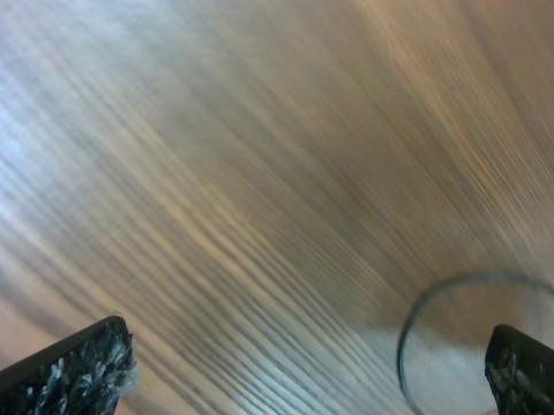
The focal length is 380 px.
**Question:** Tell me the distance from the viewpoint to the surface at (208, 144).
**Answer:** 20.4 centimeters

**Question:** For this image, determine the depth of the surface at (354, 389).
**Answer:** 26.5 centimeters

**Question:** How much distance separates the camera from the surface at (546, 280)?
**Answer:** 26.1 centimeters

